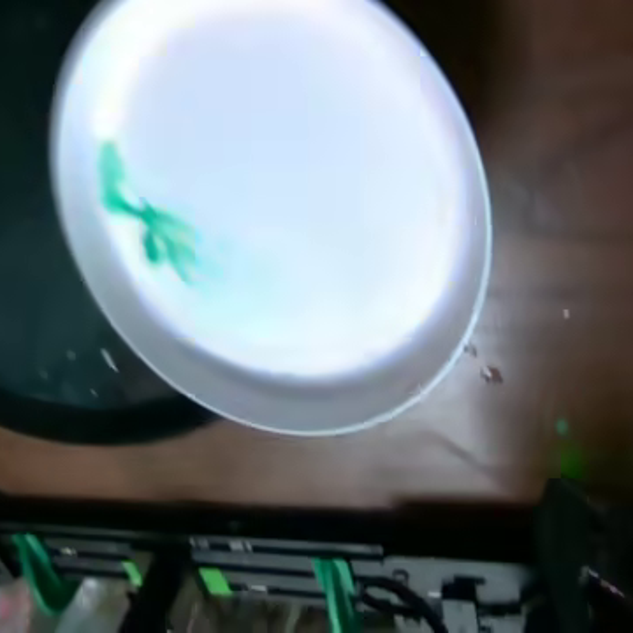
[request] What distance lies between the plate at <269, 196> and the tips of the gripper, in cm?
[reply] 17
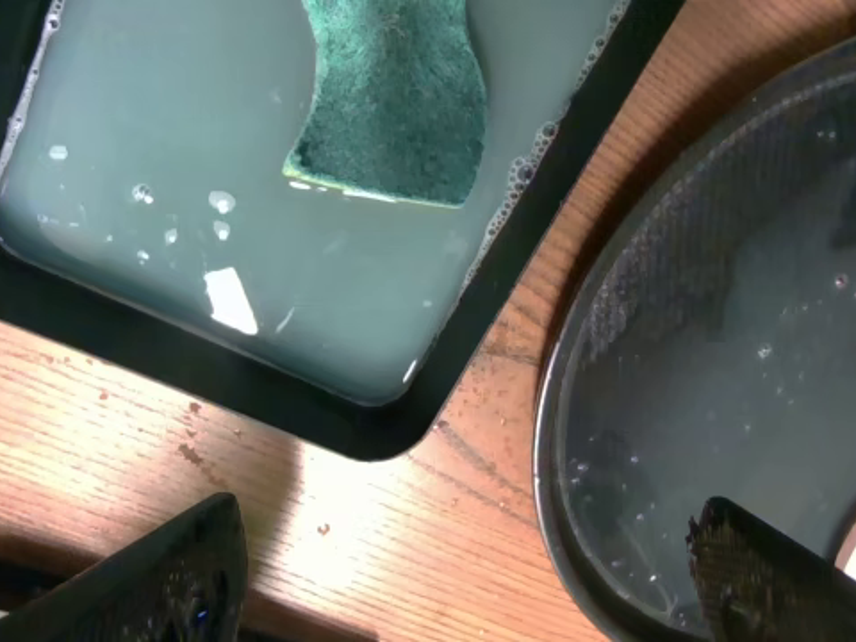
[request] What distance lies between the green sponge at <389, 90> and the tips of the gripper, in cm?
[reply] 14
